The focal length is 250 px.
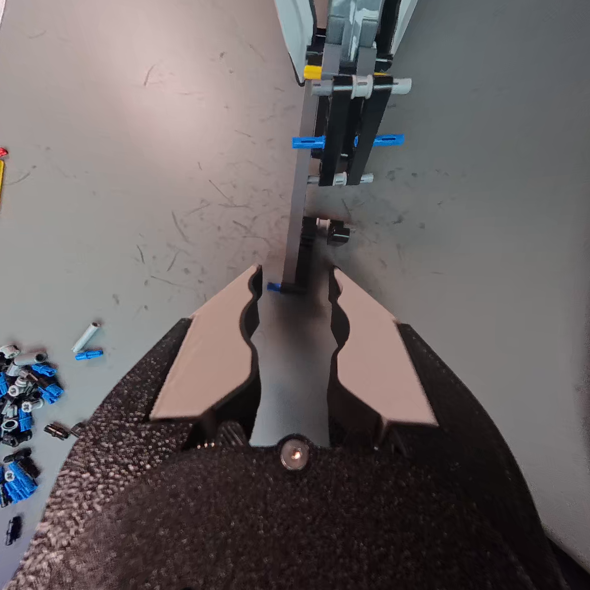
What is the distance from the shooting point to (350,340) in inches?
3.37

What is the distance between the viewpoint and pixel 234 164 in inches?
6.51

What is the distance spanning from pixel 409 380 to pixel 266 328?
4.04 inches

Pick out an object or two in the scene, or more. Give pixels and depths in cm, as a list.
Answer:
- blue pin [273,286]: 15.6 cm
- lego assembly [338,127]: 11.1 cm
- grey table [127,127]: 17.4 cm
- light grey tube [86,336]: 16.8 cm

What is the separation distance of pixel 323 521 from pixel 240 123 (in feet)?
0.66

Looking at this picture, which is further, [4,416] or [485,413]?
[4,416]

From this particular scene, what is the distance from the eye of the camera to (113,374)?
17.0 cm

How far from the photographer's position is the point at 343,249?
0.514 ft

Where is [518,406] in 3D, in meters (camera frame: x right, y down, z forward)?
(0.129, 0.065, 0.143)

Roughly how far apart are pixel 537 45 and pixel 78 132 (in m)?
0.30

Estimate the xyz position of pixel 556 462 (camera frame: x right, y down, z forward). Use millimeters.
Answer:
(148, 95, 140)

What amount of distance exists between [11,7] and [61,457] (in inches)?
13.04

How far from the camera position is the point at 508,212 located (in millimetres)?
147

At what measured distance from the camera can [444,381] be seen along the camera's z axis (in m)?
0.07

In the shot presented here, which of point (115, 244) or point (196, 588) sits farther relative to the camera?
point (115, 244)

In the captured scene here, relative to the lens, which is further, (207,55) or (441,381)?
(207,55)

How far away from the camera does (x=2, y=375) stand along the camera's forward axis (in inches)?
6.81

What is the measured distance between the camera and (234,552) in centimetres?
4.0
